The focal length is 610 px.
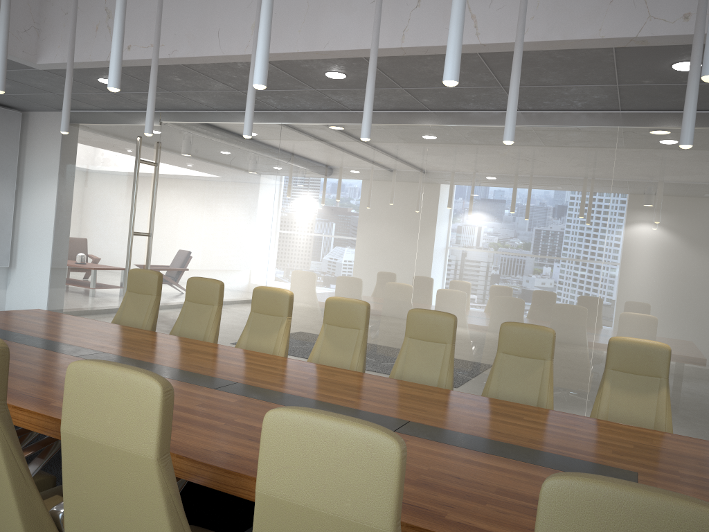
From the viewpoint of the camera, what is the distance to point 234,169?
26.9 ft

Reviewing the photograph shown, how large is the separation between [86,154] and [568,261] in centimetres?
714

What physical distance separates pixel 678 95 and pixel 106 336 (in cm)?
545

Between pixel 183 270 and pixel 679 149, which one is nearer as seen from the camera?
pixel 679 149

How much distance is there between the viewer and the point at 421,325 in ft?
17.1

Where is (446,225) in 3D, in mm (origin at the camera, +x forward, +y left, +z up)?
(6959, -1040, 459)

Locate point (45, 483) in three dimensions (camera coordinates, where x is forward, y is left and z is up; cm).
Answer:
(337, 170, -119)

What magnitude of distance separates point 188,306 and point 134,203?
122 inches

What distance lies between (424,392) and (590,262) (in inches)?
114

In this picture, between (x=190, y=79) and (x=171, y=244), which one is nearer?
(x=190, y=79)

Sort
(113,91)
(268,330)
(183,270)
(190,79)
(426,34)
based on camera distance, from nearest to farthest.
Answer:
(113,91) → (426,34) → (268,330) → (190,79) → (183,270)

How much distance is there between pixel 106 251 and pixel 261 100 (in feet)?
11.8

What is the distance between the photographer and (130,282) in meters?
6.57

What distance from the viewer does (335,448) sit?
1.68m

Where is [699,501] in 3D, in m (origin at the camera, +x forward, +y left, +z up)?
(1.35, -0.76, -0.52)

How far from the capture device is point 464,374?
269 inches

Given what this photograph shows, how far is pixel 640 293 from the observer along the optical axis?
20.1 ft

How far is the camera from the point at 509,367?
16.0 feet

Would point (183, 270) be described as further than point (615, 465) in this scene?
Yes

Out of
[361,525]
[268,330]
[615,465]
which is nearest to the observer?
[361,525]

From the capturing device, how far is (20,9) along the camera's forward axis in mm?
6433

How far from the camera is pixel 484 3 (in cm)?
462

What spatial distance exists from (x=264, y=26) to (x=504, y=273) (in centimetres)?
435
